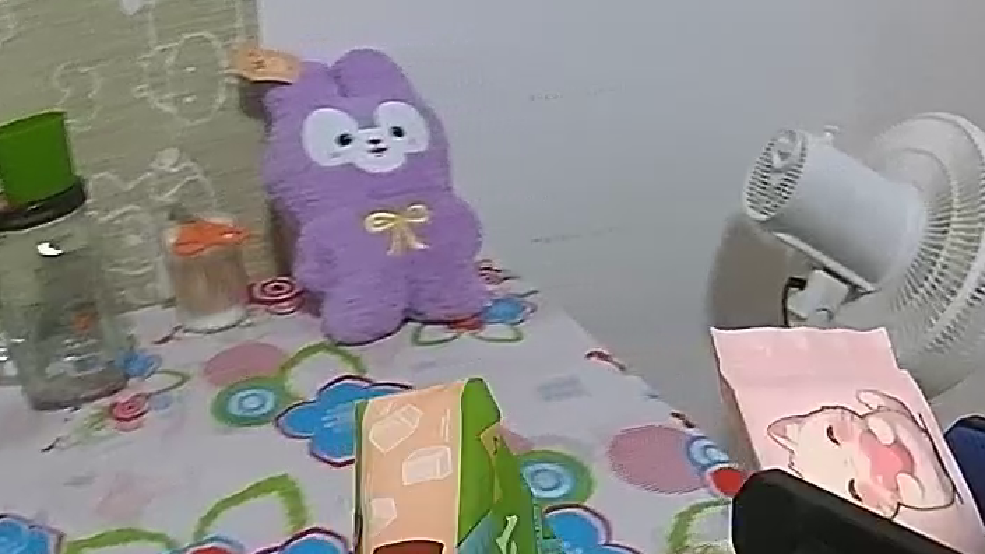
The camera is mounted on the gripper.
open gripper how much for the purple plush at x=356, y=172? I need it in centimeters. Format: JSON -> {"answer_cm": 11.7}
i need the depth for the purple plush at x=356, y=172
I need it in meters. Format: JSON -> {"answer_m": 0.572}
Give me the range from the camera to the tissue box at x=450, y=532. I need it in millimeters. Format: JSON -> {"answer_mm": 115}
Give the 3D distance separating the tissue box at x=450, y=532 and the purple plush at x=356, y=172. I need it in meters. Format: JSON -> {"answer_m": 0.490}
